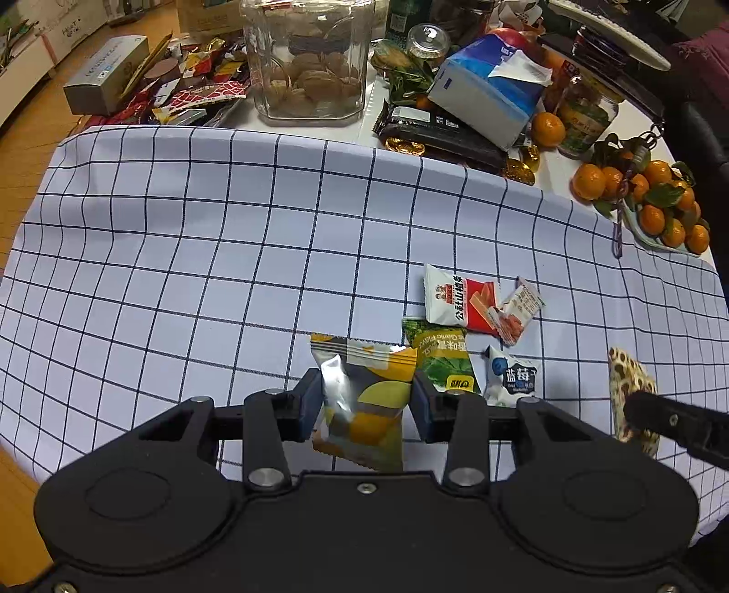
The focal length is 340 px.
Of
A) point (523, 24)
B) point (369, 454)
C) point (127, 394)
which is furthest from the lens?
point (523, 24)

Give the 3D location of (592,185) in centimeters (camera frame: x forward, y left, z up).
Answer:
(30.2, -25.0, 12.2)

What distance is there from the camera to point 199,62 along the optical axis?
0.313 metres

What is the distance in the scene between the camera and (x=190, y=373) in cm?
22.7

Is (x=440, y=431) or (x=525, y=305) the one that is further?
(x=525, y=305)

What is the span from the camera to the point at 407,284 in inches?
10.59

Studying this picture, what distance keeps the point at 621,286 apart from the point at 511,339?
0.168m

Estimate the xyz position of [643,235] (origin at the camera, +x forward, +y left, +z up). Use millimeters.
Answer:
(313, -341, 75)

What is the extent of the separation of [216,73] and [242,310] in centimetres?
31.9

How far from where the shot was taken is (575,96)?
0.288 m

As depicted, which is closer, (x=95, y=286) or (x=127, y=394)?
(x=127, y=394)

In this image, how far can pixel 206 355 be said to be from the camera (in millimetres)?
234

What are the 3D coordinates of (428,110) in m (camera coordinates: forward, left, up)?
(0.319, -0.064, 0.197)

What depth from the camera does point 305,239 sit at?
27.6 centimetres

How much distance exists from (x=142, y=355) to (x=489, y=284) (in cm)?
29.0

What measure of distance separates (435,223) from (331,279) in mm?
104

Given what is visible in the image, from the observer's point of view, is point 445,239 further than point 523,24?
No

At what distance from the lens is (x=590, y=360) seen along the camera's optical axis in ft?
0.842

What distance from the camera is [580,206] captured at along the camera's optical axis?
291mm

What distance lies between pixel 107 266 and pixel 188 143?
138 millimetres

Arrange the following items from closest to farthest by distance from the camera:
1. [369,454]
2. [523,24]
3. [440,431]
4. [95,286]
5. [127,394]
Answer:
1. [440,431]
2. [369,454]
3. [127,394]
4. [95,286]
5. [523,24]

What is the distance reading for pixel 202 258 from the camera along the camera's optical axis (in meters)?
0.262

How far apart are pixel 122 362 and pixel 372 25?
1.199 feet
